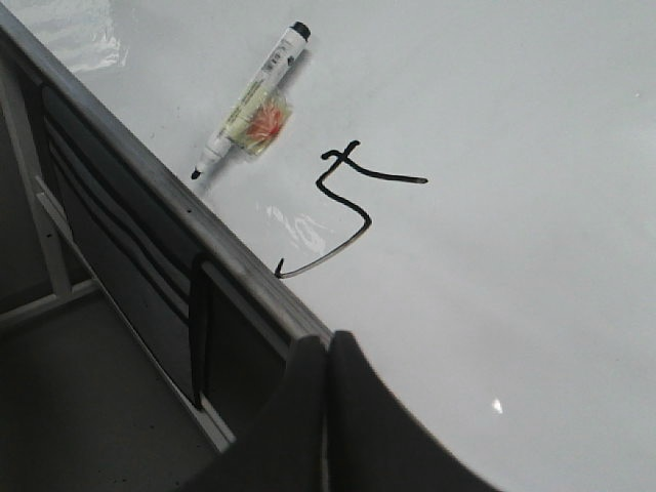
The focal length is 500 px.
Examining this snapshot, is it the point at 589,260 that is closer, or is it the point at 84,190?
the point at 589,260

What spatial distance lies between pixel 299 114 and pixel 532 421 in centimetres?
23.8

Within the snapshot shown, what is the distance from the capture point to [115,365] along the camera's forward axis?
118.1 centimetres

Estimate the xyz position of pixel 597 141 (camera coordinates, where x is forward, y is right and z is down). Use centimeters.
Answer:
(26.5, 13.9, -4.9)

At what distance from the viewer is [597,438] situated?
23.8cm

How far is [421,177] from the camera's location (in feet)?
0.984

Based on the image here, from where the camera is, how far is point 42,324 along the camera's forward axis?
1.258 metres

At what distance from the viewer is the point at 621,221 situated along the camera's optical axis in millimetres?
251

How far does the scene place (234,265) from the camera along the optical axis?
0.340 metres

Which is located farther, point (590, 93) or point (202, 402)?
point (202, 402)

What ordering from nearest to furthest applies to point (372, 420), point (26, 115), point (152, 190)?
1. point (372, 420)
2. point (152, 190)
3. point (26, 115)

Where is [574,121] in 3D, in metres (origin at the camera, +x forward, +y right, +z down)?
(0.272, 0.130, -0.061)

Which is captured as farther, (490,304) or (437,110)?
(437,110)

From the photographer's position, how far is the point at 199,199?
374mm

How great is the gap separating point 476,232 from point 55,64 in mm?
449

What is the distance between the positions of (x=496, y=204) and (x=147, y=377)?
1074 mm

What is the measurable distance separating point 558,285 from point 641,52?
0.433 feet

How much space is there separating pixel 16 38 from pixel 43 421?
901mm

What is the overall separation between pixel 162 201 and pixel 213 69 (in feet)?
0.373

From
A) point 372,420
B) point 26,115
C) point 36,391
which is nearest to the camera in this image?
point 372,420

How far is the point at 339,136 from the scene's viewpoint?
333mm

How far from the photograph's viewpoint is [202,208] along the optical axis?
0.369m

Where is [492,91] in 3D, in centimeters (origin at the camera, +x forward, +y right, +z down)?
(29.4, 9.4, -8.4)
